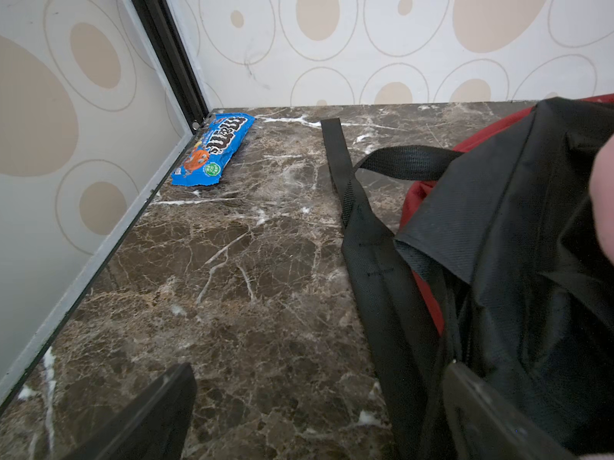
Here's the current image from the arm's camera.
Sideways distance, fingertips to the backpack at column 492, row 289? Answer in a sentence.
Centering the tool tip on the backpack calls for a sideways translation of 8.6 cm to the right.

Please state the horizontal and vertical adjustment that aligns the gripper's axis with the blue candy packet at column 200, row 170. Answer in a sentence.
Pointing the fingers straight at the blue candy packet calls for a shift of 12.7 cm to the left and 1.5 cm up.

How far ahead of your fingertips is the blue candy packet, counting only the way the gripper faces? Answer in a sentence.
Looking down the gripper's axis, the fingertips are behind the blue candy packet by 21.7 cm.

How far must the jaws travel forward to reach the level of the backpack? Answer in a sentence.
Along where the gripper points, the separation between its tips and the backpack is 3.8 cm.

